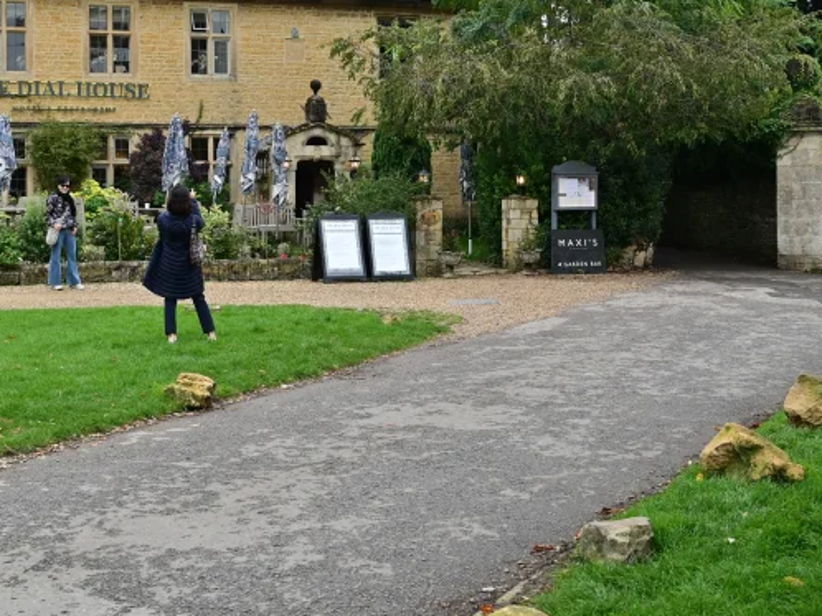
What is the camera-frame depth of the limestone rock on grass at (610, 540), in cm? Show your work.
Edges: (575, 546), (653, 538)
Actual size across the line of sight ≈ 34.2 cm
Apparent size = √((653 - 575)² + (546 - 538)²) = 78 px
Focal length ≈ 1220 px
Depth = focal length × actual size / apparent size = 1220 × 34.2 / 78 = 534.9 cm
